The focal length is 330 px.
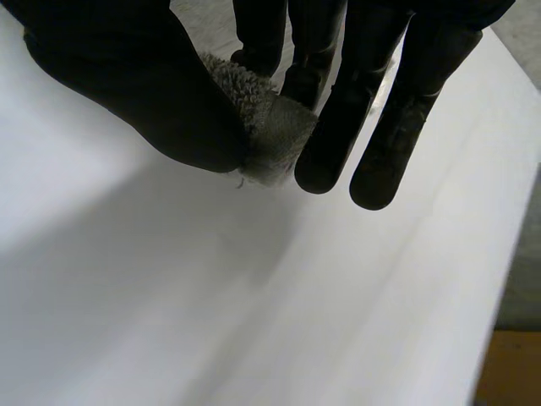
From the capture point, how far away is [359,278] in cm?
25.8

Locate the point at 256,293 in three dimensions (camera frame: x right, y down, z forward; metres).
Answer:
(-0.007, 0.058, 0.209)

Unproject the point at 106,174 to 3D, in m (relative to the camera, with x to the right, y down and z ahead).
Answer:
(-0.084, -0.013, 0.172)

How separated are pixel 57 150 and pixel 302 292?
6.59 inches

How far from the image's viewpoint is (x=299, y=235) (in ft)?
0.774

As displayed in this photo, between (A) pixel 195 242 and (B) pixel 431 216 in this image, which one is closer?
(A) pixel 195 242

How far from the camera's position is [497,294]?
0.353 metres

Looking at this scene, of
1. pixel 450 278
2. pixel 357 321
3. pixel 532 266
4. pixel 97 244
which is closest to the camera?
pixel 97 244

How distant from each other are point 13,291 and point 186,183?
96mm

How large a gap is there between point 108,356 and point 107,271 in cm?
4.1

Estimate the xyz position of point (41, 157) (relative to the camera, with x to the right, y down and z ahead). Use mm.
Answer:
(-110, -21, 161)

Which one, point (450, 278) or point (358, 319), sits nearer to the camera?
point (358, 319)

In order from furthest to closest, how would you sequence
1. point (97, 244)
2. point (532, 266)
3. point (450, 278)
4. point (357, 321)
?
1. point (532, 266)
2. point (450, 278)
3. point (357, 321)
4. point (97, 244)

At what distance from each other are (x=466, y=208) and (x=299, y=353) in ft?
0.863

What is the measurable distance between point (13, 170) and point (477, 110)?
0.512m

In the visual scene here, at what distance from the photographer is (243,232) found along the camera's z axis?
0.212 m

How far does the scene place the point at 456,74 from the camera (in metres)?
0.454

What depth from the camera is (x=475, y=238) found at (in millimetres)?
357

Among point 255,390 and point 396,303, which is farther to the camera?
point 396,303

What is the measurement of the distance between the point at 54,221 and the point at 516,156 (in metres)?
0.553

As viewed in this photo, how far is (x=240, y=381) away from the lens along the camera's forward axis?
0.192 m

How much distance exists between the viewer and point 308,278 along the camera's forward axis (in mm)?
233

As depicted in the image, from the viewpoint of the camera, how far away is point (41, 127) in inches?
6.41
